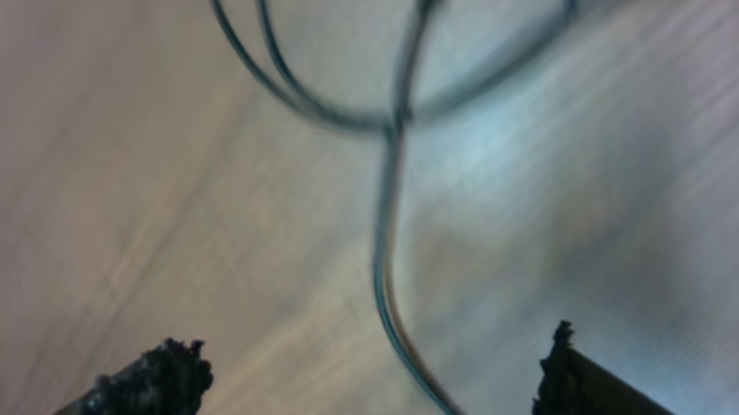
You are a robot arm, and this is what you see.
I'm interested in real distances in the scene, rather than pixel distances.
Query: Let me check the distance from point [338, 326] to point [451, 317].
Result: The distance of point [338, 326] from point [451, 317] is about 6.4 centimeters.
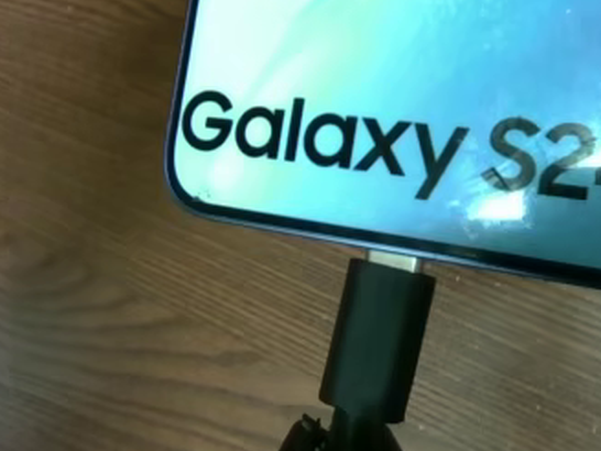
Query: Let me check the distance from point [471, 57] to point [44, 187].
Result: The distance of point [471, 57] from point [44, 187] is about 33.5 centimeters.
